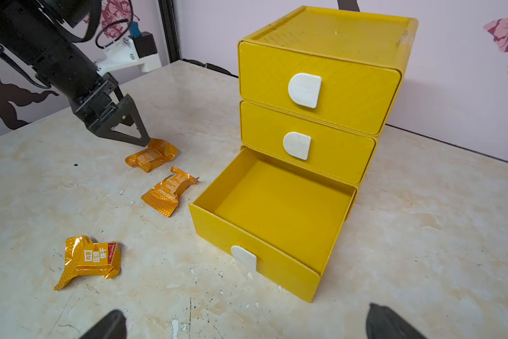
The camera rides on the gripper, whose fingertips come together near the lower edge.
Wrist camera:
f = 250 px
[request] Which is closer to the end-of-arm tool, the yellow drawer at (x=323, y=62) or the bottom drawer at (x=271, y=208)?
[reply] the yellow drawer
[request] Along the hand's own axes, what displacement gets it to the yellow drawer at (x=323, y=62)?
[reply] right 8.0 cm, up 7.1 cm, forward 23.9 cm
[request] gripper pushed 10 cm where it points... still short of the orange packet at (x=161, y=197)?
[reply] yes
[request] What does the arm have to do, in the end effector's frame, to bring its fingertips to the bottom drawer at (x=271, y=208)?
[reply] right 3.4 cm, down 13.8 cm, forward 29.1 cm
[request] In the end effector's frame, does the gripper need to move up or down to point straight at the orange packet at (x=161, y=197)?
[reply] down
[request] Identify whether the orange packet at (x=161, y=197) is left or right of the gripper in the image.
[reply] left
